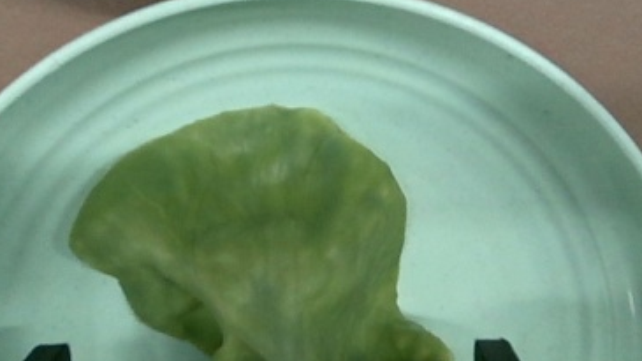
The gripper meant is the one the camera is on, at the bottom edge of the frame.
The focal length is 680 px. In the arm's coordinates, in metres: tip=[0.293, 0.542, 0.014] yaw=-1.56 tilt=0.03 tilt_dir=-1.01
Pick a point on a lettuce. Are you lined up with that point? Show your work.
Lettuce: pixel (282, 286)
Going straight down, the gripper lands at: (276, 351)
Offset right in the image: about 0.002 m
Offset up in the image: about 0.022 m
Image right, in the arm's axes = (cos(yaw), sin(yaw)) = (cos(-1.56), sin(-1.56)) = (0.011, -1.000)
Image up, in the arm's axes = (-sin(yaw), cos(yaw)) = (1.000, 0.011)
Move = offset right * image right + offset up * image up = 0.002 * (0.011, -1.000) + 0.022 * (1.000, 0.011) = (0.022, -0.002) m
Goal = tip + move = (0.293, 0.542) + (0.022, -0.002) = (0.315, 0.540) m
Distance to move = sqrt(0.022^2 + (-0.002)^2) = 0.022 m
Lined up (within 0.02 m)? 0.022 >= 0.02, so no
